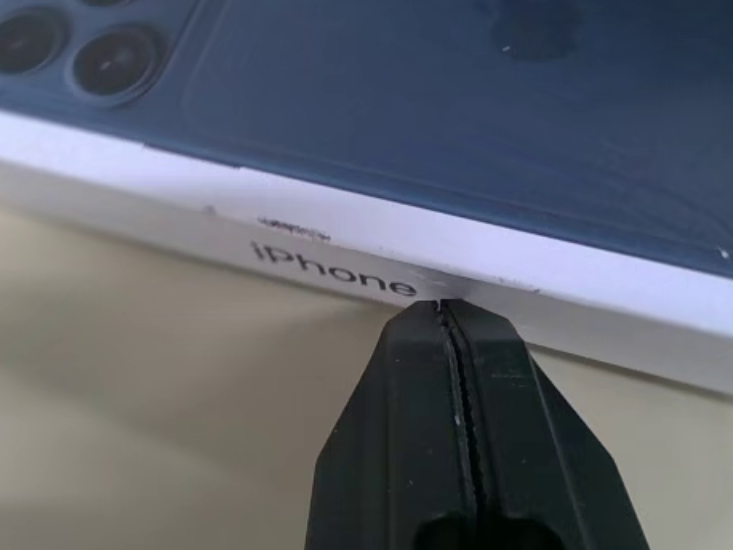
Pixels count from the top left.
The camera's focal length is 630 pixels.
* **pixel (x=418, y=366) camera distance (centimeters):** 7.3
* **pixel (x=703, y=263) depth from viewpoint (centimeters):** 8.2
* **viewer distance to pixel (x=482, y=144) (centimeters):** 9.0
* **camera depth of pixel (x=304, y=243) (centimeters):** 9.0
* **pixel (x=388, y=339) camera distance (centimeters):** 7.7
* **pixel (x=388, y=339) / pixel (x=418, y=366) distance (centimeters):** 0.6
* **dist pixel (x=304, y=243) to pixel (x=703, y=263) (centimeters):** 5.4
